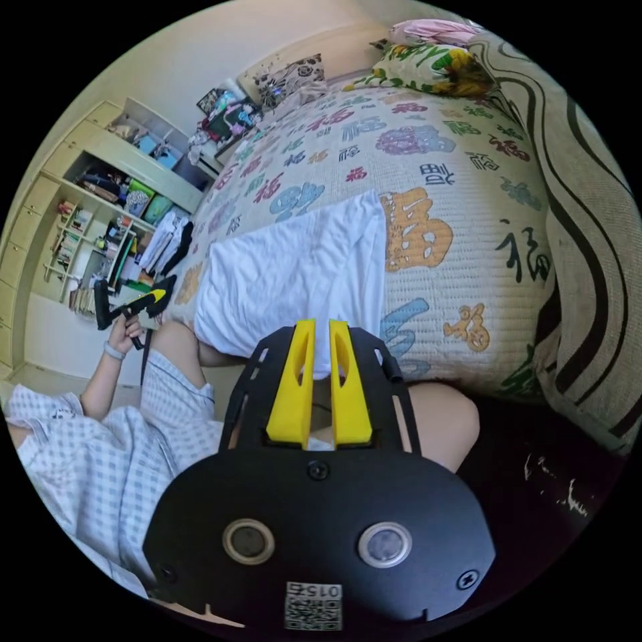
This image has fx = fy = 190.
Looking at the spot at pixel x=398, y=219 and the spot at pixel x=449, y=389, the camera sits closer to the spot at pixel x=449, y=389.
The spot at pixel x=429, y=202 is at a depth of 9 inches.
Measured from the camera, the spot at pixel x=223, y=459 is 2 inches away.
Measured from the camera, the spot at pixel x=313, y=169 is 15 inches away.
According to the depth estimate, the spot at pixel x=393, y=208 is 10 inches from the camera.
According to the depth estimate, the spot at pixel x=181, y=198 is 67 inches from the camera.
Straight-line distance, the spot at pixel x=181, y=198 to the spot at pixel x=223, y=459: 118 inches.
